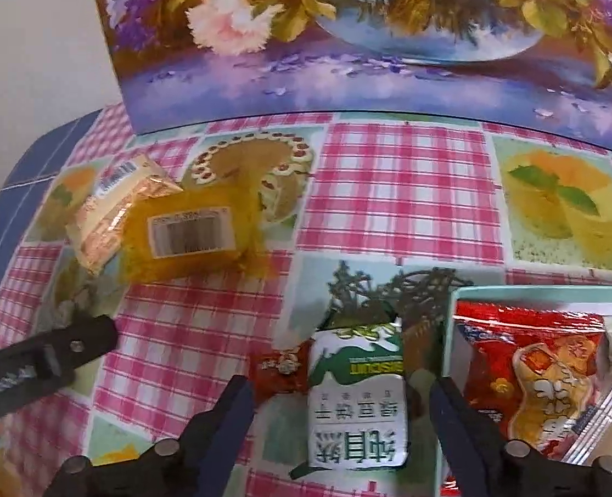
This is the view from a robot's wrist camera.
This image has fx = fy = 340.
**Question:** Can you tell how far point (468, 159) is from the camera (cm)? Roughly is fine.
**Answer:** 21

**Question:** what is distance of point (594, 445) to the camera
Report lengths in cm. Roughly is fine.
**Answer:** 7

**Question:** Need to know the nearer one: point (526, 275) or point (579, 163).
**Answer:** point (526, 275)

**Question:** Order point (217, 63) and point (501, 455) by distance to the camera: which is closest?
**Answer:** point (501, 455)

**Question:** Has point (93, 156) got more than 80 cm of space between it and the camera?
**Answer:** nope

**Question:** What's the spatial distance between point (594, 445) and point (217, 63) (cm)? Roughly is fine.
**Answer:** 35

